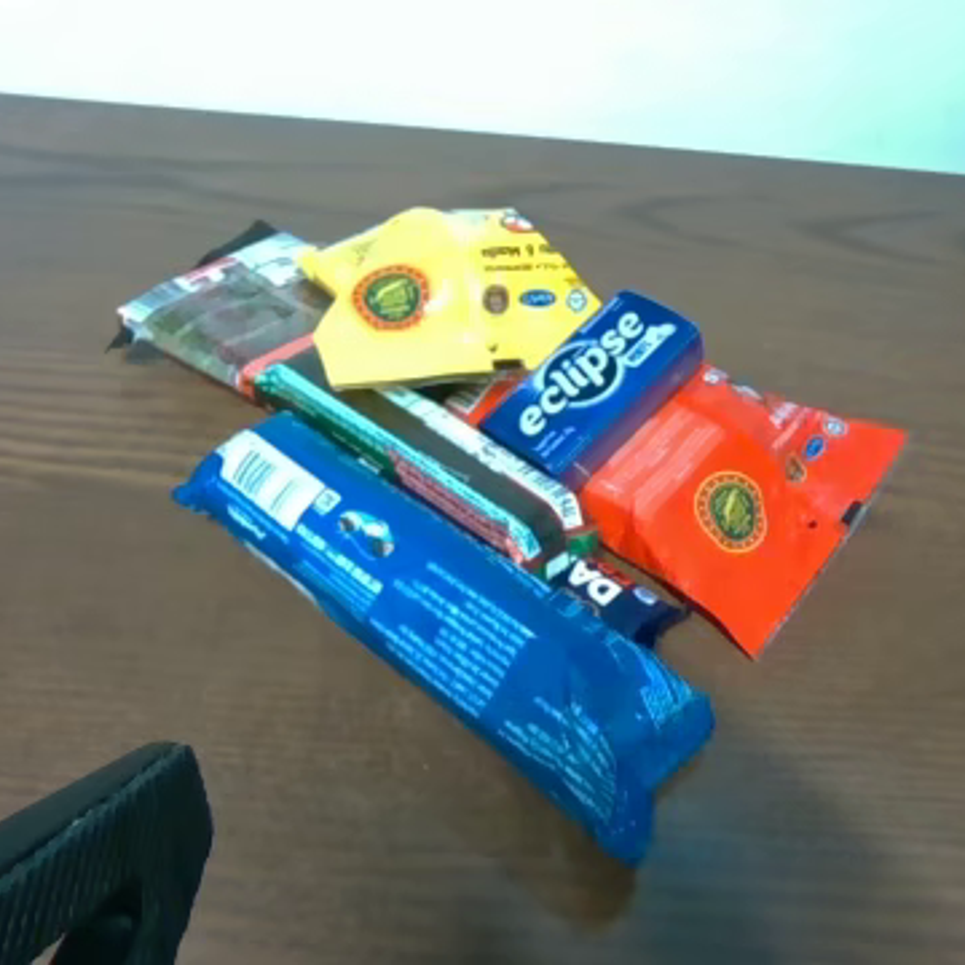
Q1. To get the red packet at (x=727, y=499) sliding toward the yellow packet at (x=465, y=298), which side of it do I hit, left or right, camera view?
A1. right

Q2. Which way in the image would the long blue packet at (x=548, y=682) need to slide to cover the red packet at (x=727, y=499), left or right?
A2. right

